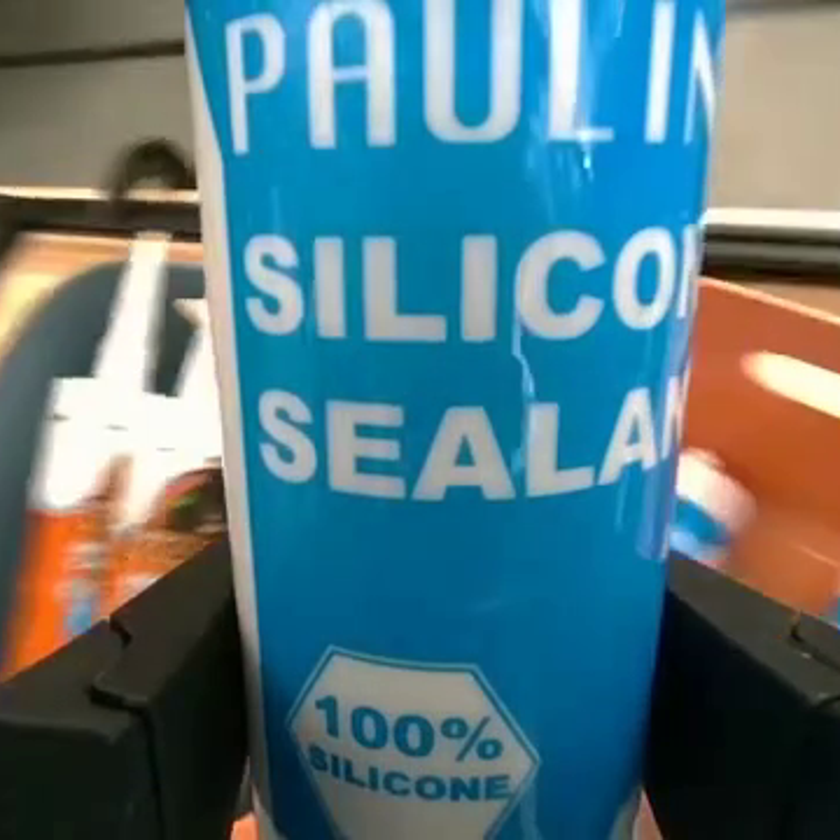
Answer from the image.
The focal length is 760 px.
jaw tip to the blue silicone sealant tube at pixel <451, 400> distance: 55 millimetres.
